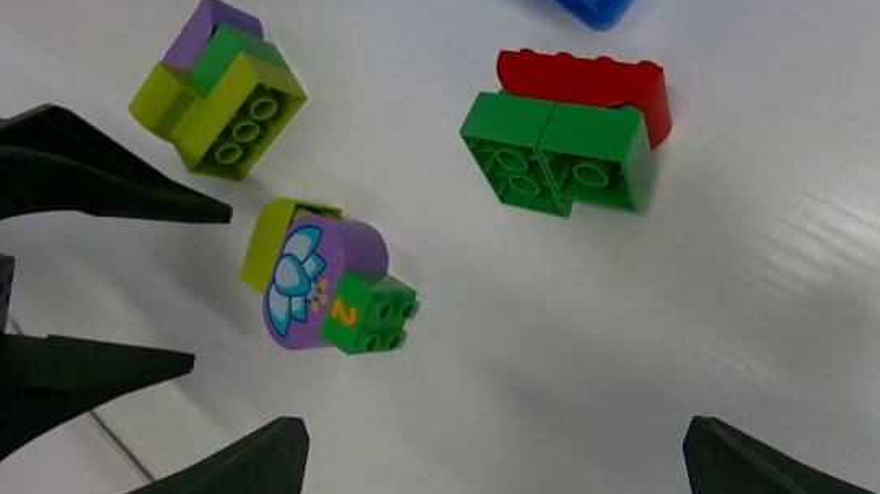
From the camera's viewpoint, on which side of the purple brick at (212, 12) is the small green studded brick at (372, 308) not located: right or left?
Left

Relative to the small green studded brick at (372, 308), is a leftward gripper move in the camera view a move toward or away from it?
Toward

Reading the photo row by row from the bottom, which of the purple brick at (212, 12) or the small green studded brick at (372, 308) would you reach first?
The small green studded brick

